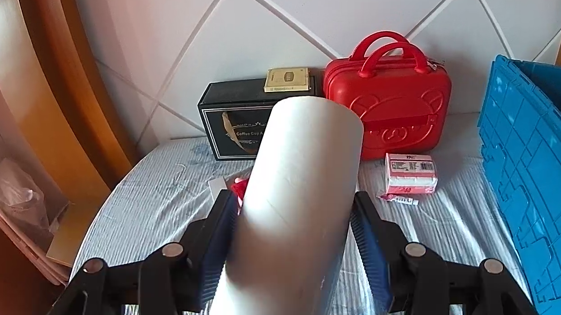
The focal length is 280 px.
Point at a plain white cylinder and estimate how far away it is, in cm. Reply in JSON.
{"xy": [278, 281], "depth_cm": 8.0}
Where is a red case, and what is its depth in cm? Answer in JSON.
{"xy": [398, 94], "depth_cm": 54.7}
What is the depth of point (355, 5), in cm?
60.5
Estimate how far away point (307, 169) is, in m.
0.100
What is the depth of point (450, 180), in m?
0.590
